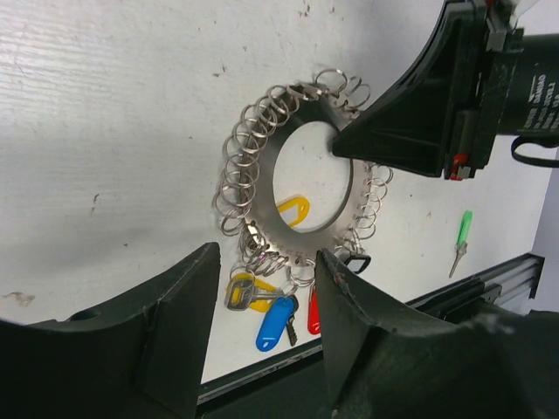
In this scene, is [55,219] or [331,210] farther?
[331,210]

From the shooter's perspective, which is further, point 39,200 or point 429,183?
point 429,183

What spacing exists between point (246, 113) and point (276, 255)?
106 mm

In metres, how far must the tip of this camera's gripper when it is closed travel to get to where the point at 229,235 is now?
0.09

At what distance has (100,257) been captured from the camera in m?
0.19

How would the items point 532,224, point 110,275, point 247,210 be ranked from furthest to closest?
point 532,224, point 247,210, point 110,275

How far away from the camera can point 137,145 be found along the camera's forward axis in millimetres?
186

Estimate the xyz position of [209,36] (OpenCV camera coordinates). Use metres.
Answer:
(-0.039, -0.102, 0.196)

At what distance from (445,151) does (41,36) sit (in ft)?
0.72

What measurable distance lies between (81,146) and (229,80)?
0.09 m

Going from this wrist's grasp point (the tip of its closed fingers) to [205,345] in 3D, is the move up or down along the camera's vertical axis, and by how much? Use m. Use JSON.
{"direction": "down", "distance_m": 0.031}

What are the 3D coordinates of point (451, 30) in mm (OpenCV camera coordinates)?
(89, -94, 174)

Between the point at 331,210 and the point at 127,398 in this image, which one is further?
the point at 331,210

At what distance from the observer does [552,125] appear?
0.19 meters

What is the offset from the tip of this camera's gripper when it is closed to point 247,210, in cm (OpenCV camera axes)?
(-1.5, -1.9, 8.4)

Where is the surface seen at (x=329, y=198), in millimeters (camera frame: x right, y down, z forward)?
(43, -12, 285)

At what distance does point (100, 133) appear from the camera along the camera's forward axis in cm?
17.4

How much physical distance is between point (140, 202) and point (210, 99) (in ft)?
0.24

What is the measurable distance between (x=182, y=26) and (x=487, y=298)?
1.930 feet

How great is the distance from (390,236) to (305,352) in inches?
5.63

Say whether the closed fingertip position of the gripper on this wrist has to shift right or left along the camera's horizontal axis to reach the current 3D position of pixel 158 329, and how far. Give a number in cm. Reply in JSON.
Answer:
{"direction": "left", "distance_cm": 2.2}

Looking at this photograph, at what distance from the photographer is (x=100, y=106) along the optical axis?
171 mm

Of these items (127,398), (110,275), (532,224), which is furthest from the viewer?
(532,224)

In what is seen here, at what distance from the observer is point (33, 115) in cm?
15.6

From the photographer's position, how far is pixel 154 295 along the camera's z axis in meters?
0.09

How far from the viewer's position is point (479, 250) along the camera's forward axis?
0.51 meters

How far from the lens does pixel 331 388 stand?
99 mm
